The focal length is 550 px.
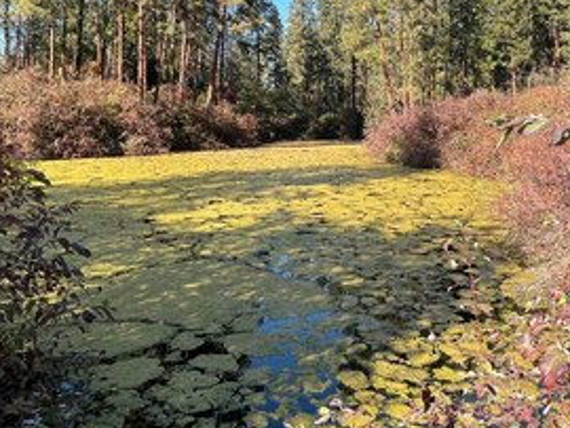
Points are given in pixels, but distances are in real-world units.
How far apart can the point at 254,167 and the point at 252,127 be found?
32.6 ft

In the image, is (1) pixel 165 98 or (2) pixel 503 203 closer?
(2) pixel 503 203

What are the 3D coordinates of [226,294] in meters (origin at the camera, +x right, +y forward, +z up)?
(-0.58, 6.01, -0.76)

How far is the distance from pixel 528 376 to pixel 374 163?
15.1 meters

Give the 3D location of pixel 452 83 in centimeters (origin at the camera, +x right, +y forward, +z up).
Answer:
(1146, 3547, 899)

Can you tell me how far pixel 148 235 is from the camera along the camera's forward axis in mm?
8114

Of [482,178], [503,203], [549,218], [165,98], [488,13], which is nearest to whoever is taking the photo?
[549,218]

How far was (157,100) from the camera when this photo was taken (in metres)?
23.0

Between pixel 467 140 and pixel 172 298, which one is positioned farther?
pixel 467 140

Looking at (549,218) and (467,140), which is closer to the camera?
(549,218)

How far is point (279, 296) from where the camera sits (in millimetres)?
5928

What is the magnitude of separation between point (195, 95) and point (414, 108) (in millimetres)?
13108

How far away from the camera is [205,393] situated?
4131 millimetres

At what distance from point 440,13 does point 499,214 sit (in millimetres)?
27479

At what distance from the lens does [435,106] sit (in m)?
16.0

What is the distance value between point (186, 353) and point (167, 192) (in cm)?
724

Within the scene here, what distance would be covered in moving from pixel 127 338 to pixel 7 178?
2.10 meters

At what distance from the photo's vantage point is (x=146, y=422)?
383cm

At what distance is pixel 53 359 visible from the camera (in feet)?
13.0

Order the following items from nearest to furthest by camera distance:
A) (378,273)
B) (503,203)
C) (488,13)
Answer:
1. (378,273)
2. (503,203)
3. (488,13)

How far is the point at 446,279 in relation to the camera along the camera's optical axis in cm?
615

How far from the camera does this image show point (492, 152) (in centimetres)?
1248

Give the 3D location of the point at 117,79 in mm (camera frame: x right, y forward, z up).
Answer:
(-7238, 23539, 6014)
